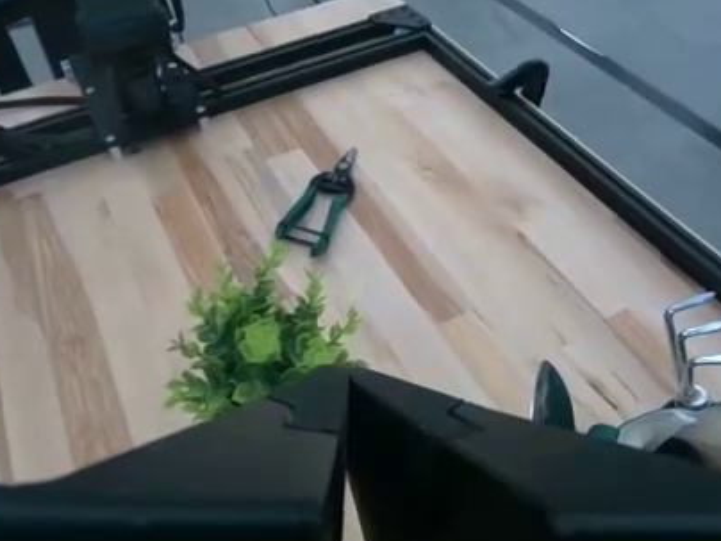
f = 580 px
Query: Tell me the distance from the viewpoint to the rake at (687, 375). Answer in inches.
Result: 12.9 in, roughly.
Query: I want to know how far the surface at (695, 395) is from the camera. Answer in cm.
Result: It's 32.3 cm away.
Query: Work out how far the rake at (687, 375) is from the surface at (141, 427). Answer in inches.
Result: Somewhere around 14.3 in.
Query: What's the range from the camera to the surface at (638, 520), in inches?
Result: The camera is 1.7 in from the surface at (638, 520).
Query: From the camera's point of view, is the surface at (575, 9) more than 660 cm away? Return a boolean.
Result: false
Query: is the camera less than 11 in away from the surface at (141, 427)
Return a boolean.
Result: false
